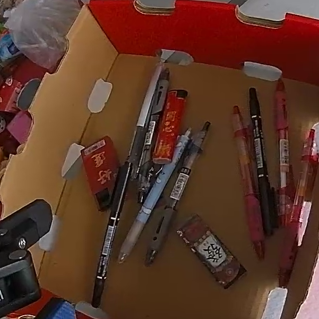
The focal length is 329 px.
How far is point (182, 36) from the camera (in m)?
0.28
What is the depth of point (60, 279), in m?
0.30
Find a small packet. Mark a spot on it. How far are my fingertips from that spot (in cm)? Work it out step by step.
Where the fingertips would meet: pixel (211, 297), depth ≈ 12.9 cm
Small packet: pixel (213, 250), depth ≈ 27.6 cm
Ahead = object depth − fingertip depth = 27.6 − 12.9 = 14.7 cm
Right of the fingertips ≈ 0.2 cm
Down from the fingertips ≈ 0.0 cm
Total distance = √(ahead² + right² + down²) = √(14.7² + 0.2² + 0.0²) = 14.7 cm
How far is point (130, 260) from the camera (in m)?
0.29
